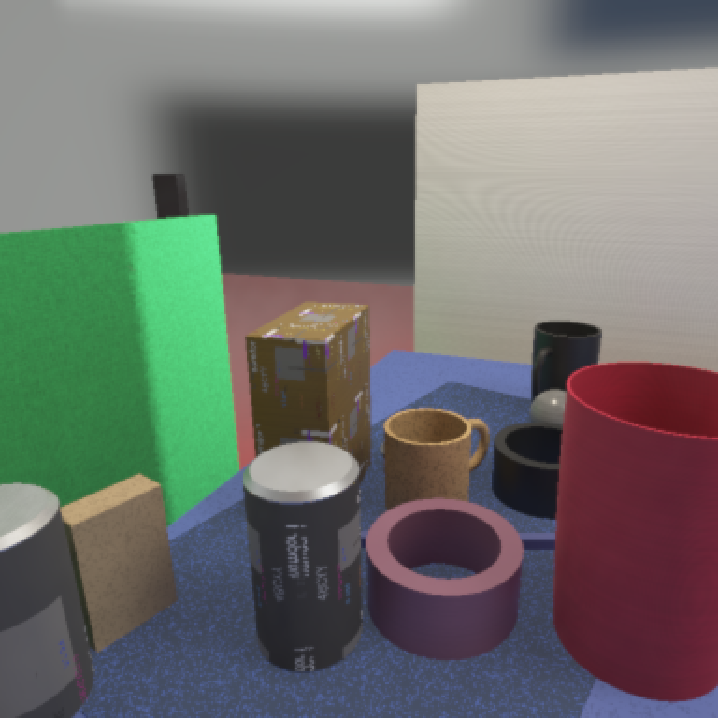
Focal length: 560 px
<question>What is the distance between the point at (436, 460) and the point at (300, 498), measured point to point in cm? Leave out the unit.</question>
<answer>18.0</answer>
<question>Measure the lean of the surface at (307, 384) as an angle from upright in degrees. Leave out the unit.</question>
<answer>0</answer>
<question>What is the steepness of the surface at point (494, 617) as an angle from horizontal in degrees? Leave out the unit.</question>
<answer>90</answer>
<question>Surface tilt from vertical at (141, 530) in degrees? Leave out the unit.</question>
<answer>0</answer>
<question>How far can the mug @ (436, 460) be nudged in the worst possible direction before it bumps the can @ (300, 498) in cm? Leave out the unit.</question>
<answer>10.4</answer>
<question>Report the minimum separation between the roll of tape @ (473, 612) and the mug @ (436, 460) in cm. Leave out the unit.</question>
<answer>3.4</answer>
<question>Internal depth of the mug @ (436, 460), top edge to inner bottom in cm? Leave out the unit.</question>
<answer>7.0</answer>
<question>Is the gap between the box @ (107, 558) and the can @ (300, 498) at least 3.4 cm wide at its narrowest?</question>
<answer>yes</answer>
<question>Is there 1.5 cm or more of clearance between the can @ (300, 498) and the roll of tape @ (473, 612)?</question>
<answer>no</answer>
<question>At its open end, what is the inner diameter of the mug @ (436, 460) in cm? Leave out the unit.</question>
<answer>6.8</answer>
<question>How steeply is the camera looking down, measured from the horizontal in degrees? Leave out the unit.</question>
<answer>18</answer>
